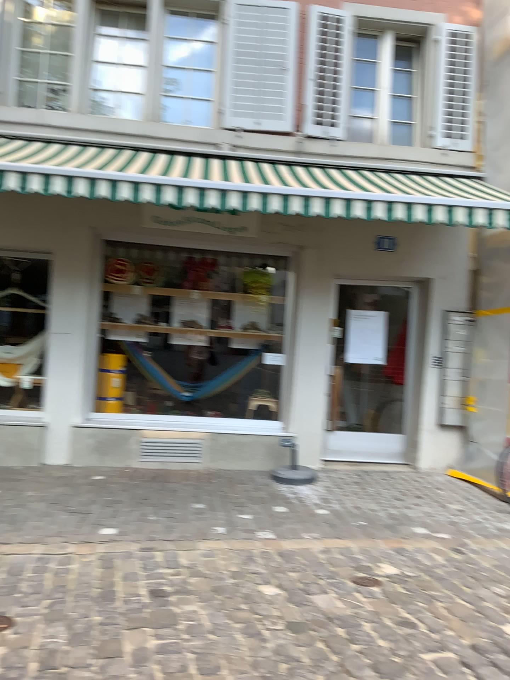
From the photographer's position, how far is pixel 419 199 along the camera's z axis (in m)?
4.72

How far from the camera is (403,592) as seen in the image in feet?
10.5

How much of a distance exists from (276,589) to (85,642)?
1.07m

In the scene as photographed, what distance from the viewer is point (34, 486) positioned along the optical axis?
4953 millimetres

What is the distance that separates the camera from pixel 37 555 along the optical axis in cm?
356

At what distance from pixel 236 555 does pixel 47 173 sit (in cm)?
316

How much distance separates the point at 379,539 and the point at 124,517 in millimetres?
1888

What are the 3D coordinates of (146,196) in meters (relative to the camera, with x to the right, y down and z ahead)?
(-0.85, -1.08, 4.48)

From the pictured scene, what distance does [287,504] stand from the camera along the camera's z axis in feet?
15.7

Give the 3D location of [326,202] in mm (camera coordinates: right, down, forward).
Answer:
(590, -1060, 4598)

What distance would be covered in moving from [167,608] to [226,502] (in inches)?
75.6

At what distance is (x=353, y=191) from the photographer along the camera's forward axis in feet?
15.6

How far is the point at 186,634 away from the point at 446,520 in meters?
2.61

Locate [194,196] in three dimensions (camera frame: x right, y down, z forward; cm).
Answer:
(-48, -109, 455)

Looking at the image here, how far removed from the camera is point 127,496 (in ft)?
15.8

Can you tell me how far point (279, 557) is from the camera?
3.62 metres

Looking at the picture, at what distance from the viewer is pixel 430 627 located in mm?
2822
